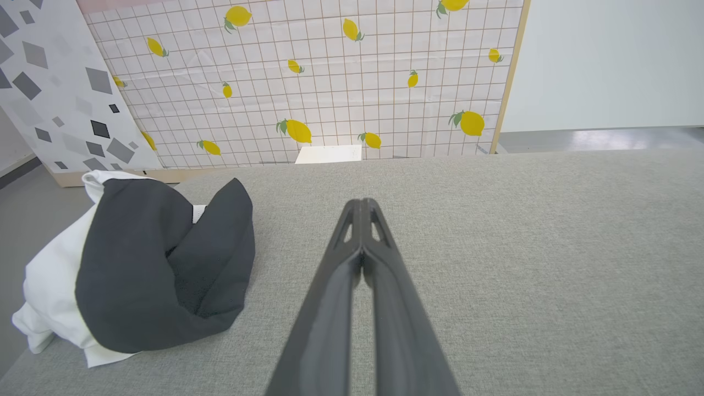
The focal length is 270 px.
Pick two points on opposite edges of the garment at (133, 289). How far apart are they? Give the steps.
True size ~ 13.9 cm
Edge pixels: (129, 356), (140, 176)
Size in pixels = sqrt((140 - 129)**2 + (356 - 176)**2) = 180 px
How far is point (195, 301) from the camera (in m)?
0.21
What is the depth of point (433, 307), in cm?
22.7
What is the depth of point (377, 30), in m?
0.72
